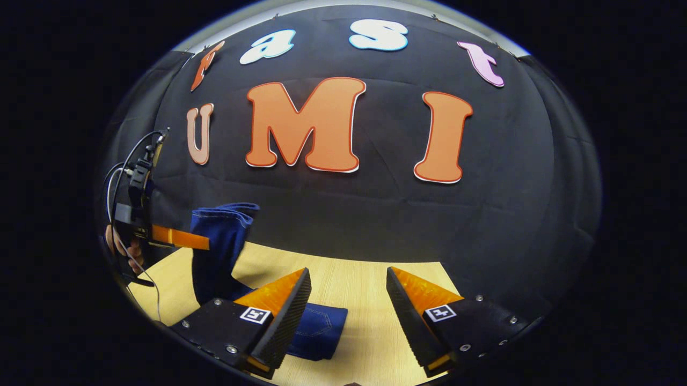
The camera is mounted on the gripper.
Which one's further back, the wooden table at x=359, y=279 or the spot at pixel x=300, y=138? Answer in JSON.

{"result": "wooden table at x=359, y=279"}

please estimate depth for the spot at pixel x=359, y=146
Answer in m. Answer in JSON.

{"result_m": 0.454}

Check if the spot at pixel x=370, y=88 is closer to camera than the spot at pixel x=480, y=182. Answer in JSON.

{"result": true}

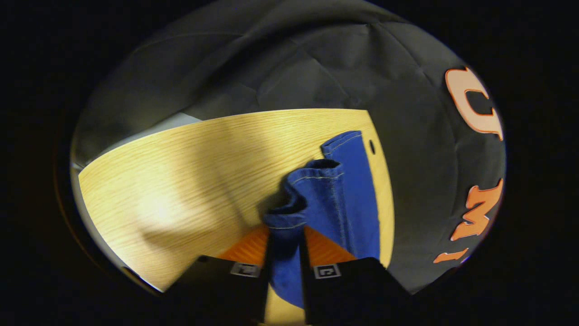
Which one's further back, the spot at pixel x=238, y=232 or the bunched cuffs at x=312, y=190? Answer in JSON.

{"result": "bunched cuffs at x=312, y=190"}

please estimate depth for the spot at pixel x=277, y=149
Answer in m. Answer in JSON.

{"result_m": 0.183}

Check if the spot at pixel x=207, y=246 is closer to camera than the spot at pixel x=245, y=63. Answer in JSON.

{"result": true}

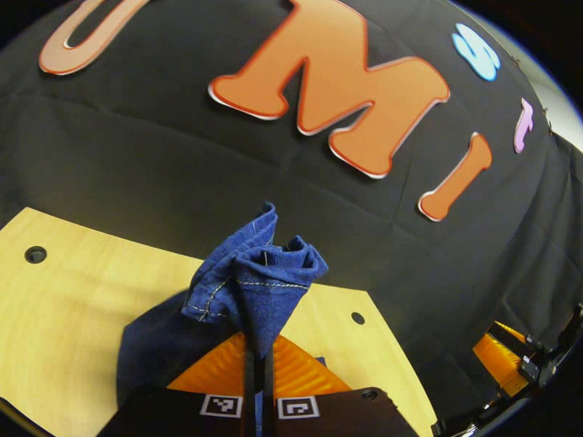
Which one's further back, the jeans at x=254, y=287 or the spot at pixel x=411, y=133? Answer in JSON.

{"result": "spot at pixel x=411, y=133"}

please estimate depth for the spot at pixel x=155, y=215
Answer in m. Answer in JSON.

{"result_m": 0.407}

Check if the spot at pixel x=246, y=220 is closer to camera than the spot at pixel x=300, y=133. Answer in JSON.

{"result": false}

